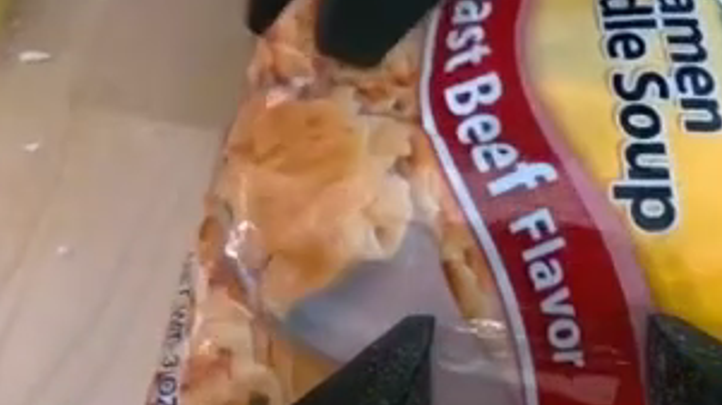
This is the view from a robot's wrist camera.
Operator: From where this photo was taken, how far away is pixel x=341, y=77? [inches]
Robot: about 5.1 in
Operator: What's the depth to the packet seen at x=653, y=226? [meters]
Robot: about 0.113 m
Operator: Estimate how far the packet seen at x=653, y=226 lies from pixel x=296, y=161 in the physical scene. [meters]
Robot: about 0.057 m
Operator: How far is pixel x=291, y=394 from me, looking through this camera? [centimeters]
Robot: about 11.8 cm
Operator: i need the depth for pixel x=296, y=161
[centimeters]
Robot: about 12.7 cm
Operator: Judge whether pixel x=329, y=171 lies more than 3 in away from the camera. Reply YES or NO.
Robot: YES
